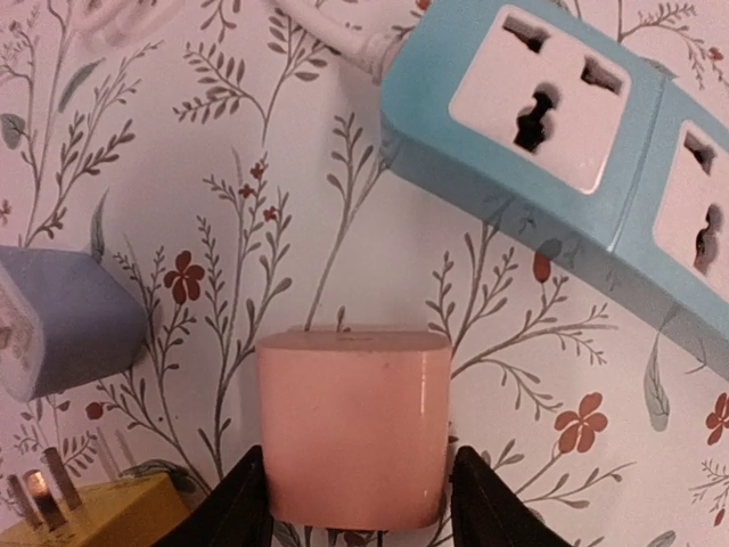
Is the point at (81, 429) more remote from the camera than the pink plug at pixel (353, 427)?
yes
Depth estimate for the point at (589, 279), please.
9.0 centimeters
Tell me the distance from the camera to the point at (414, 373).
7.1 centimeters
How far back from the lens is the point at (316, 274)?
10.1 centimeters
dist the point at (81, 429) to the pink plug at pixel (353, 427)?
11.0 centimeters
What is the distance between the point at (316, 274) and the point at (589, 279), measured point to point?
7.3 centimeters
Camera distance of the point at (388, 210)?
10.0 centimeters
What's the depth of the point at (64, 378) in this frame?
7.6 centimeters
